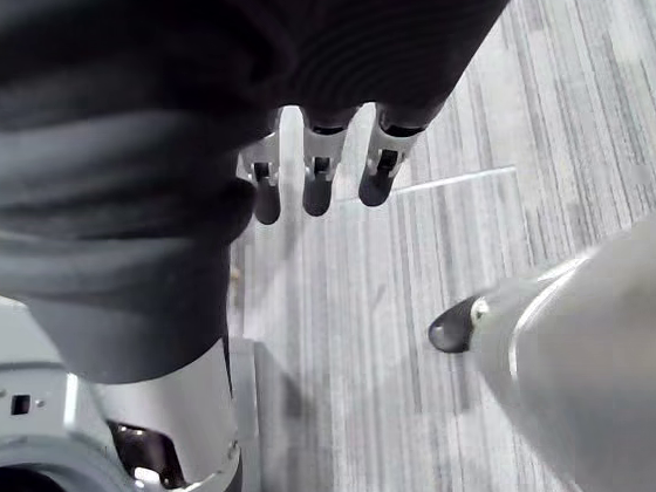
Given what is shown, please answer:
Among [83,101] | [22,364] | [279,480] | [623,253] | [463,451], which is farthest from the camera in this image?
[279,480]

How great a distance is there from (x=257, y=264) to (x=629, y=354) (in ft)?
2.20

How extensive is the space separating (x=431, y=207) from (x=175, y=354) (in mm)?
655

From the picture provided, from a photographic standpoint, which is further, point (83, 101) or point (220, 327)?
point (220, 327)

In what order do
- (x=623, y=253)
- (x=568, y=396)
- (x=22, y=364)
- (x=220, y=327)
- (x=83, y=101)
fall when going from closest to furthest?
(x=83, y=101)
(x=220, y=327)
(x=568, y=396)
(x=623, y=253)
(x=22, y=364)

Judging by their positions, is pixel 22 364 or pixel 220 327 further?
pixel 22 364

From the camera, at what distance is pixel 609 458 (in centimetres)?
15.3

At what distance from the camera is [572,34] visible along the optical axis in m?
0.67

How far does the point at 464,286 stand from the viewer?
2.024 ft

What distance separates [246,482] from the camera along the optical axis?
574 mm

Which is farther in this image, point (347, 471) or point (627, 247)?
point (347, 471)

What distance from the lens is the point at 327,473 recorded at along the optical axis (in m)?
0.61

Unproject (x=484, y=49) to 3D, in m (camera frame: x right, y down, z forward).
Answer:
(0.298, -0.377, 0.717)

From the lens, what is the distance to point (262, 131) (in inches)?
2.42

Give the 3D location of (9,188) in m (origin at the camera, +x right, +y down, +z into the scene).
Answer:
(-0.039, -0.007, 0.041)

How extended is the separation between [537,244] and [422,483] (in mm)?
420

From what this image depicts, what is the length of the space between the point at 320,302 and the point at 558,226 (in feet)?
1.37

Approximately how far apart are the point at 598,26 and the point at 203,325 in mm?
866

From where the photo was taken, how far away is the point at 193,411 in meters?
0.06

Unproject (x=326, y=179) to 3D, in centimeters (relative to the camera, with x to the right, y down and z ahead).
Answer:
(-0.1, -3.3, 17.7)

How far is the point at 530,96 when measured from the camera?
66.5 centimetres

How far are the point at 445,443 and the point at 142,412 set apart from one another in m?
0.62

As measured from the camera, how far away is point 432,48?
7.8cm
